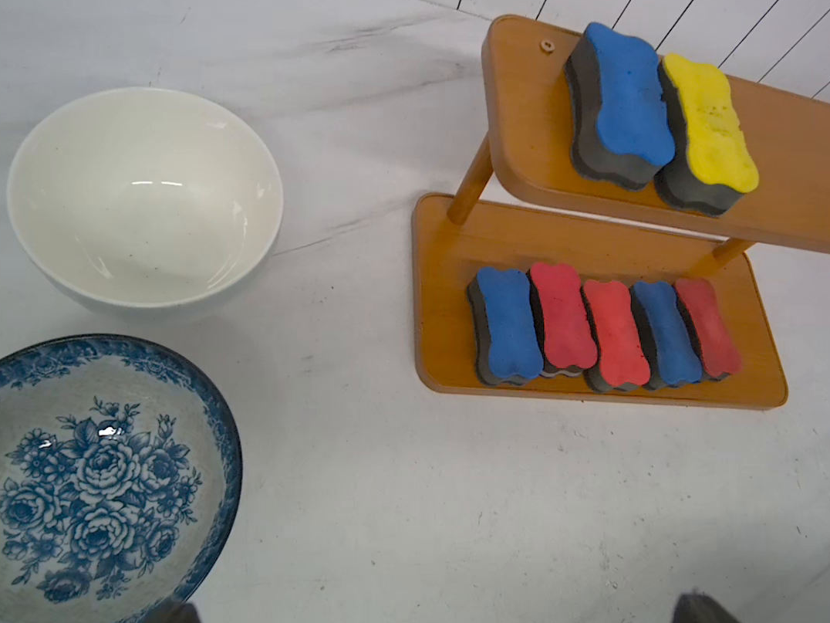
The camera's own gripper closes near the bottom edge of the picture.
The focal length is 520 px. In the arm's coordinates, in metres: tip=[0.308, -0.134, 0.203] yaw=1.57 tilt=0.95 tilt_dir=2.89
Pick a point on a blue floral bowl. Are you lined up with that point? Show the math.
Blue floral bowl: at (64, 497)
Where the gripper would land if lowered vertically: (298, 599)
Offset right in the image ≈ -0.110 m
Offset up in the image ≈ 0.040 m
Image right, in the arm's axes = (cos(yaw), sin(yaw)) = (cos(1.57), sin(1.57)) = (0.001, 1.000)
Image up, in the arm's axes = (-sin(yaw), cos(yaw)) = (-1.000, 0.001)
Move = offset right × image right + offset up × image up = -0.110 × (0.001, 1.000) + 0.040 × (-1.000, 0.001) = (-0.040, -0.110) m
New position = tip + move = (0.308, -0.134) + (-0.040, -0.110) = (0.268, -0.244) m
Length of the move = √((-0.040)² + (-0.110)²) = 0.117 m
Lined up (within 0.02 m)? 0.117 ≥ 0.02, so no
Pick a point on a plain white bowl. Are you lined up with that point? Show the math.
Plain white bowl: at (146, 184)
Where the gripper would land if lowered vertically: (298, 599)
Offset right in the image ≈ -0.107 m
Offset up in the image ≈ 0.201 m
Image right, in the arm's axes = (cos(yaw), sin(yaw)) = (cos(1.57), sin(1.57)) = (0.001, 1.000)
Image up, in the arm's axes = (-sin(yaw), cos(yaw)) = (-1.000, 0.001)
Move = offset right × image right + offset up × image up = -0.107 × (0.001, 1.000) + 0.201 × (-1.000, 0.001) = (-0.201, -0.107) m
New position = tip + move = (0.308, -0.134) + (-0.201, -0.107) = (0.107, -0.241) m
Length of the move = √((-0.201)² + (-0.107)²) = 0.228 m
Lined up (within 0.02 m)? 0.228 ≥ 0.02, so no
